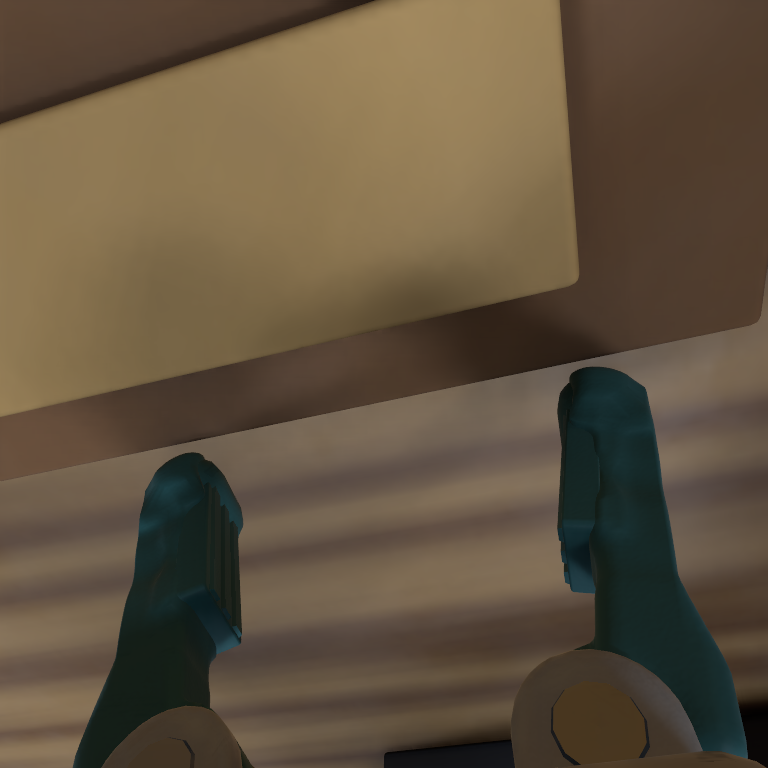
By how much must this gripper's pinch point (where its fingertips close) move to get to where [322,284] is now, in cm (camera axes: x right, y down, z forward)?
(-1.1, -3.0, -3.6)

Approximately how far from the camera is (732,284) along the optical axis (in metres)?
0.10

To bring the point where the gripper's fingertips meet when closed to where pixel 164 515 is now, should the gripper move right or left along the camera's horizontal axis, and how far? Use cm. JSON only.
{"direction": "left", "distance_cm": 4.5}

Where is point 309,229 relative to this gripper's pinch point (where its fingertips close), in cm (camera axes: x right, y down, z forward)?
(-1.2, -3.8, -4.1)

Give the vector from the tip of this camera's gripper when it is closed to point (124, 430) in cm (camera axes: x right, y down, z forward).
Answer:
(-5.8, -0.5, -0.3)

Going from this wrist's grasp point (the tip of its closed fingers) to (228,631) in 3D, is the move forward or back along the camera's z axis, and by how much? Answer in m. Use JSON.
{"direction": "back", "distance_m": 0.027}

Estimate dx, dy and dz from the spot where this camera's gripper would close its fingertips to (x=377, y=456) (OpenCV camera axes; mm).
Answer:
(-3, 8, 47)

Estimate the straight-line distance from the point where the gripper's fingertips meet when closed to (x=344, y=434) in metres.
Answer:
0.04

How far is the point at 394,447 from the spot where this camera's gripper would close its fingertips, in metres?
0.04

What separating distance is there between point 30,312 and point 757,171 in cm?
11.9

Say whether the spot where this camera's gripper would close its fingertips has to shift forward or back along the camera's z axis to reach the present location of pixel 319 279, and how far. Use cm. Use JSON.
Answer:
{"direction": "back", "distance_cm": 3.6}

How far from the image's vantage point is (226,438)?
16.6 centimetres

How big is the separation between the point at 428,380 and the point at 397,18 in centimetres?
6.3

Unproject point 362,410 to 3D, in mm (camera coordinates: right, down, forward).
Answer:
(-6, 8, 159)

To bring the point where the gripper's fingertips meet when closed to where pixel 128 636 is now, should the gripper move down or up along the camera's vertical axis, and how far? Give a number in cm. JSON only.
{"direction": "down", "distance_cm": 2.5}

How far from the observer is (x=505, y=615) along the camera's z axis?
8.47 inches

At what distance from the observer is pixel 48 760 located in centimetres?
29.7

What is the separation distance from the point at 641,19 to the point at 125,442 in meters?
0.12

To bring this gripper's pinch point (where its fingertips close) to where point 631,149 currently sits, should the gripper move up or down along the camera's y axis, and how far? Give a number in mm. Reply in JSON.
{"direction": "up", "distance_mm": 51}

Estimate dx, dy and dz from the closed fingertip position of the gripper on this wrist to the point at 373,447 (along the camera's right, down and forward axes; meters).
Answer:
(-0.004, 0.005, 0.045)
